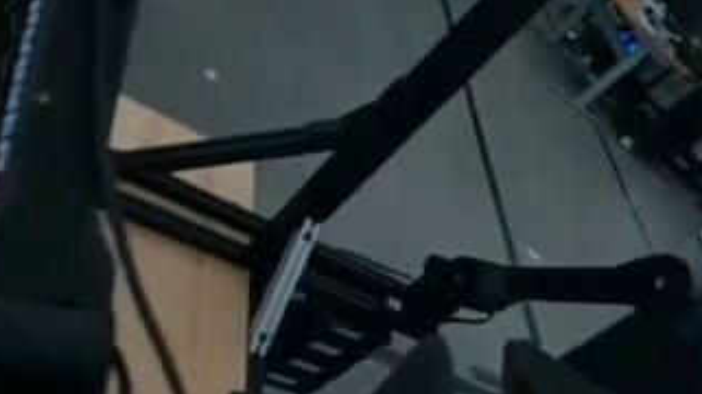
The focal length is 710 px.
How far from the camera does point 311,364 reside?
946 mm

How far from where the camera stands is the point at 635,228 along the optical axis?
15.666 feet

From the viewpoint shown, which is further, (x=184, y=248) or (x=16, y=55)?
(x=184, y=248)

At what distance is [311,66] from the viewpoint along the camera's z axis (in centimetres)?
321.5

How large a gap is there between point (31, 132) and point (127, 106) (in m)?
0.581

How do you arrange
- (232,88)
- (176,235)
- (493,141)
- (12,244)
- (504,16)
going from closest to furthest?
(12,244) → (504,16) → (176,235) → (232,88) → (493,141)

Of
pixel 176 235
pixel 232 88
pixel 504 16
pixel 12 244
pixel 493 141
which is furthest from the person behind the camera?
pixel 493 141

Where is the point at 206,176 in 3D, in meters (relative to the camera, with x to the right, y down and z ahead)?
(-0.170, -0.023, 0.868)

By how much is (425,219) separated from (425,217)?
1.6cm

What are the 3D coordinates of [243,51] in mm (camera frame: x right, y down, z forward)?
(-420, -574, 2926)

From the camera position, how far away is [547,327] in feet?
10.155

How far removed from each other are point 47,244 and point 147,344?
1.308ft

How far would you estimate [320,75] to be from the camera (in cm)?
323.3

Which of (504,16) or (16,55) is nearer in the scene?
(16,55)

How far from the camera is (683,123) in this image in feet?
17.441

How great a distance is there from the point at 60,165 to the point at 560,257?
3601mm

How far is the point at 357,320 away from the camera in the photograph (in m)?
0.899

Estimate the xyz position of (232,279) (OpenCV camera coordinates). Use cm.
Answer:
(-13.1, 9.3, 80.5)

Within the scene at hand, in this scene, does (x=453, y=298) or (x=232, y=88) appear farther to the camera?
(x=232, y=88)

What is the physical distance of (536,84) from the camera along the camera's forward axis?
17.340 ft

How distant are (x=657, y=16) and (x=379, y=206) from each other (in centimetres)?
351.0

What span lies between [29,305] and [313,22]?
331.2 centimetres

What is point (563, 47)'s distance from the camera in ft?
19.296
